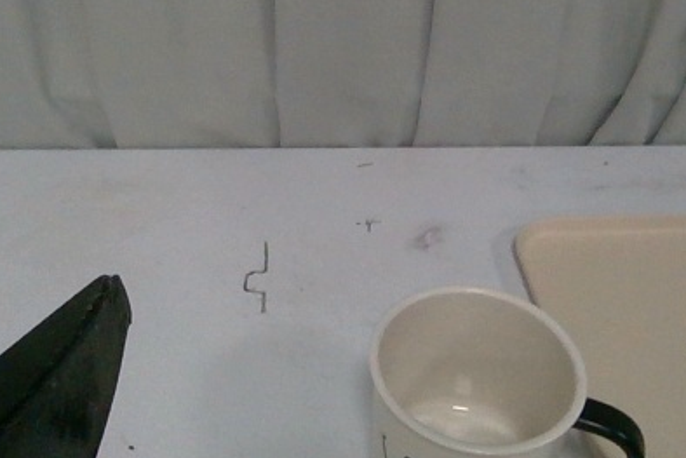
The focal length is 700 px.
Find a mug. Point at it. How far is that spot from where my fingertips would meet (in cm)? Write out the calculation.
Where the fingertips would meet: pixel (394, 282), depth ~ 10.2 cm
Mug: pixel (479, 377), depth ~ 37.7 cm
Ahead = object depth - fingertip depth = 37.7 - 10.2 = 27.5 cm
Right of the fingertips ~ 7.0 cm
Down from the fingertips ~ 11.0 cm
Straight-line distance = sqrt(ahead**2 + right**2 + down**2) = sqrt(27.5**2 + 7.0**2 + 11.0**2) = 30.4 cm
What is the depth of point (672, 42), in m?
0.554
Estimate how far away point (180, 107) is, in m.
0.578
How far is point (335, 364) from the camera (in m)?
0.413
